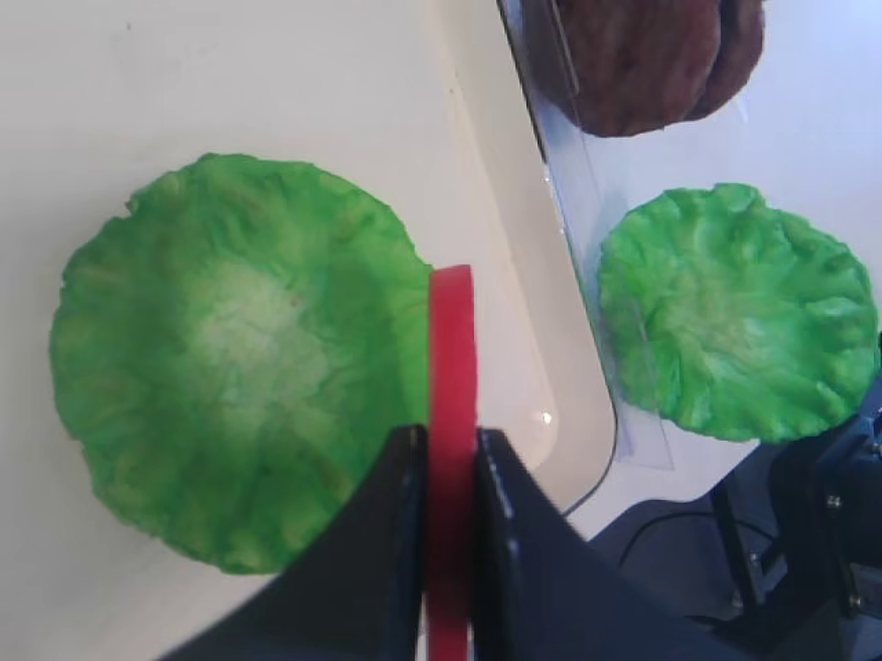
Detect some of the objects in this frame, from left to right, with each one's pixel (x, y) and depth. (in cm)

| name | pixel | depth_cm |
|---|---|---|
| green lettuce leaf | [232, 354] | 19.1 |
| white cutting board | [421, 108] | 25.8 |
| brown meat patty | [641, 66] | 24.4 |
| green lettuce leaf | [726, 314] | 28.8 |
| brown meat patty | [742, 21] | 23.4 |

